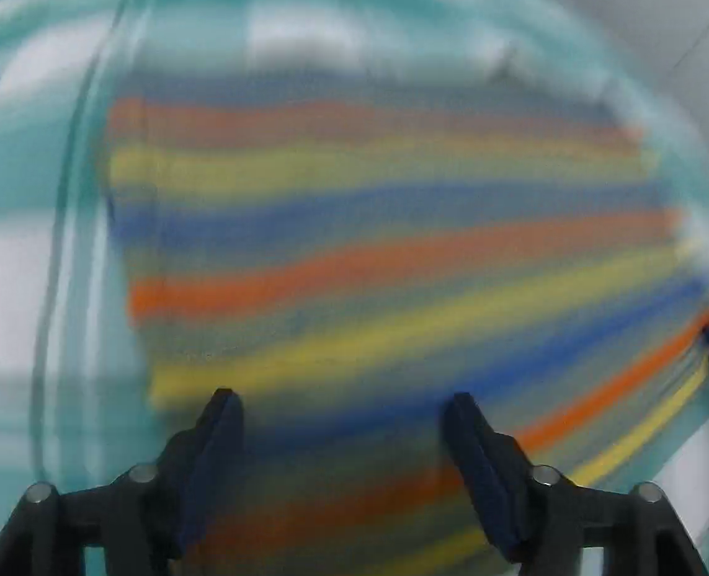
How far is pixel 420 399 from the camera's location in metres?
0.128

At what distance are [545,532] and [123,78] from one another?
0.252 m

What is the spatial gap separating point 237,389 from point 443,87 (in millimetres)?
198

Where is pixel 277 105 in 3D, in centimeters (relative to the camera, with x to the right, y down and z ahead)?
(-3.5, -8.6, 16.3)

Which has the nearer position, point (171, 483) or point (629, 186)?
point (171, 483)

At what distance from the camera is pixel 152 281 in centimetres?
12.3

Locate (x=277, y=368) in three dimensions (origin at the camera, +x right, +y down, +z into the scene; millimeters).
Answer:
(-25, 26, 121)

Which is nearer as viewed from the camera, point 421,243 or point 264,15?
point 421,243

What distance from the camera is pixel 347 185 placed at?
150 mm

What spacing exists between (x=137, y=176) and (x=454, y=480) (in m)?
0.172

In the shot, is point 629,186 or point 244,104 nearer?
point 244,104

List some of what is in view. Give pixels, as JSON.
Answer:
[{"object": "teal-and-white checked cloth", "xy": [4, 286]}]

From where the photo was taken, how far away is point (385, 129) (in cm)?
17.1

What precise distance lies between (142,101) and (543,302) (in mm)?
213

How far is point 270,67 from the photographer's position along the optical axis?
0.596 feet

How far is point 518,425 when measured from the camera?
13.1 centimetres

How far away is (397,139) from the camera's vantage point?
170 millimetres

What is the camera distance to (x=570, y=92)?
0.843 feet
